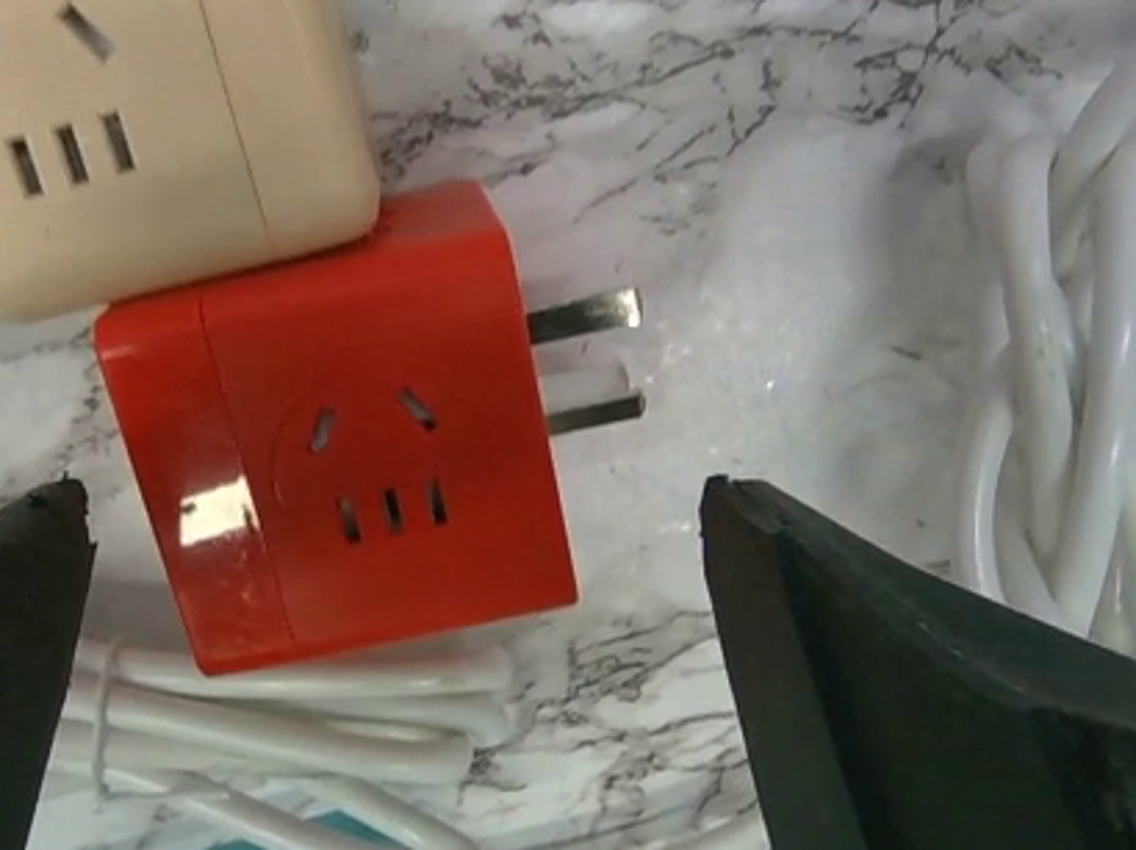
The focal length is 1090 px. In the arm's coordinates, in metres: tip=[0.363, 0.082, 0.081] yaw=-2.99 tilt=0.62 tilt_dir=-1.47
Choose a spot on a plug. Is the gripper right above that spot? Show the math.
Plug: at (336, 427)
Where the gripper would land: (403, 495)
Gap right in the picture ≈ -0.009 m
Gap up in the picture ≈ 0.010 m
Picture right, in the arm's axes = (cos(yaw), sin(yaw)) = (cos(-2.99), sin(-2.99)) = (-0.989, -0.151)
Picture up, in the arm's axes = (-sin(yaw), cos(yaw)) = (0.151, -0.989)
Move = gap right · picture right + gap up · picture up = -0.009 · (-0.989, -0.151) + 0.010 · (0.151, -0.989) = (0.010, -0.009) m
Target = tip + move = (0.363, 0.082) + (0.010, -0.009) = (0.373, 0.073) m
Length of the move = √(0.010² + (-0.009)²) = 0.013 m
Lined up (within 0.02 m)? 0.013 < 0.02, so yes
